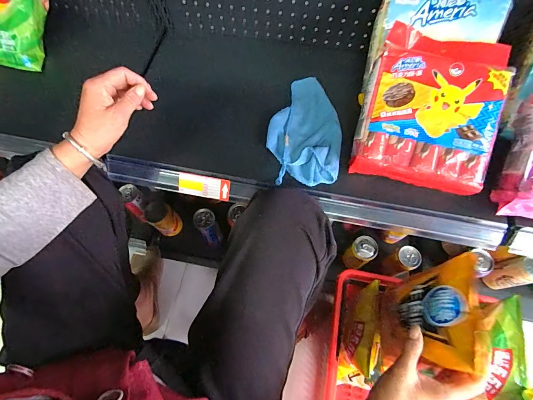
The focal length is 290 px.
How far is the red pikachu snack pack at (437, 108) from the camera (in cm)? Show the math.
Edge pixels: (447, 41), (416, 186)
True size ≈ 23.1 cm
Size in pixels = √((447 − 416)² + (186 − 41)²) = 148 px
Distance from the camera = focal length × true size / size in pixels = 290 × 23.1 / 148 = 45.3 cm
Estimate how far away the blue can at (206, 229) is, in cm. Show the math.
Edge pixels: (200, 208), (215, 247)
True size ≈ 10.9 cm
Size in pixels = √((215 − 200)² + (247 − 208)²) = 42 px
Distance from the camera = focal length × true size / size in pixels = 290 × 10.9 / 42 = 75.3 cm
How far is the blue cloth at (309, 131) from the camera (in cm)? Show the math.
Edge pixels: (309, 76), (309, 186)
True size ≈ 20.1 cm
Size in pixels = 186 − 76 = 110 px
Distance from the camera = focal length × true size / size in pixels = 290 × 20.1 / 110 = 53.0 cm
